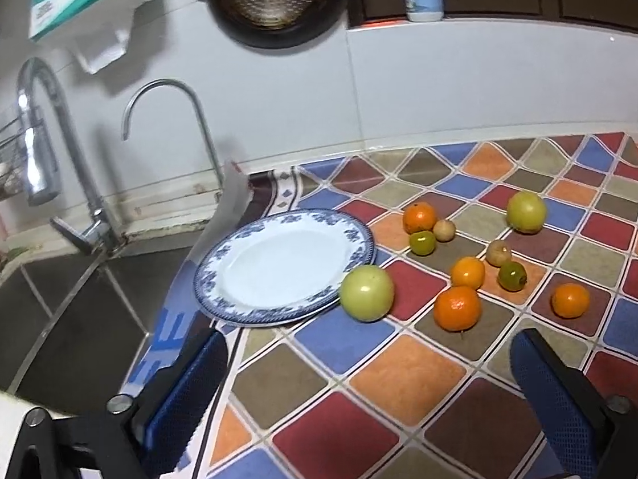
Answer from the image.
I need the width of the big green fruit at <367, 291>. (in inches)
1.9

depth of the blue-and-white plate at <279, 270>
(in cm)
40.0

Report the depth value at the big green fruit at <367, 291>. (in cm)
29.7

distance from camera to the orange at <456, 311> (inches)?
10.9

